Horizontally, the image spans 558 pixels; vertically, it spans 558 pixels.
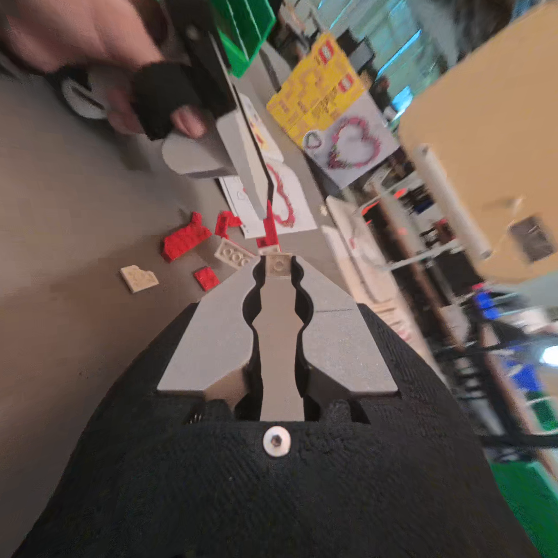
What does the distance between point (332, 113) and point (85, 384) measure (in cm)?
50.6

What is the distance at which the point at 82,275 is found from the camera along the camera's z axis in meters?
0.130

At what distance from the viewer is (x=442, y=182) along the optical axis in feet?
1.171

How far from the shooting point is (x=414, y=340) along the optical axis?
46.8 cm

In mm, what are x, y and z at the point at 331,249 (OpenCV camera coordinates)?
(85, -48, 377)

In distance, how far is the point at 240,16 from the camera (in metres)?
0.332

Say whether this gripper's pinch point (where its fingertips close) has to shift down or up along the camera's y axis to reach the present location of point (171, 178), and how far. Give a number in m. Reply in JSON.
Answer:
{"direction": "up", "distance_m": 0.074}

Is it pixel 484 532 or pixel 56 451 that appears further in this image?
pixel 56 451

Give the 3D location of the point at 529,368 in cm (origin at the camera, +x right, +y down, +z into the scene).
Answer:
(150.7, 54.0, 140.6)

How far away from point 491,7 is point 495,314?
568.5 cm

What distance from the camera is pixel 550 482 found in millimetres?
259

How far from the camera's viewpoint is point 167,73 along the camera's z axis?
0.407ft

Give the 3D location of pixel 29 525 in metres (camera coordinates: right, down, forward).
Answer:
(-0.093, 0.091, 0.087)

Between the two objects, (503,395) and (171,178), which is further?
(503,395)

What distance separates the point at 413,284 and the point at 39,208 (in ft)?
5.714

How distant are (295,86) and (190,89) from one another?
356 mm

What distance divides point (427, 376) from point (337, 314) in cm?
3.4

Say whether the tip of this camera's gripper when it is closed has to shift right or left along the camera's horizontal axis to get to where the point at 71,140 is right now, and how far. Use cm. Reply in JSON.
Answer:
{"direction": "left", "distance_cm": 13.8}

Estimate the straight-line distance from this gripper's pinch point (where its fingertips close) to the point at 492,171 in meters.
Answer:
0.410

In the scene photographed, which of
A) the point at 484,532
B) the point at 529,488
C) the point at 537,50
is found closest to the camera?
the point at 484,532

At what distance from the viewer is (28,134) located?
140mm

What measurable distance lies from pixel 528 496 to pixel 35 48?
0.560 m

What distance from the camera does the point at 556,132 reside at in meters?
0.327

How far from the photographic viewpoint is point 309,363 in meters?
0.071

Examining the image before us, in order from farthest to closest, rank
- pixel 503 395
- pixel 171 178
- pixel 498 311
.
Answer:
pixel 498 311, pixel 503 395, pixel 171 178

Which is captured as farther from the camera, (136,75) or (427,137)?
(427,137)

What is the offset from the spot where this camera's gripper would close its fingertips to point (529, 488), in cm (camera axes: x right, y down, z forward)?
(28.0, 24.8, 10.8)
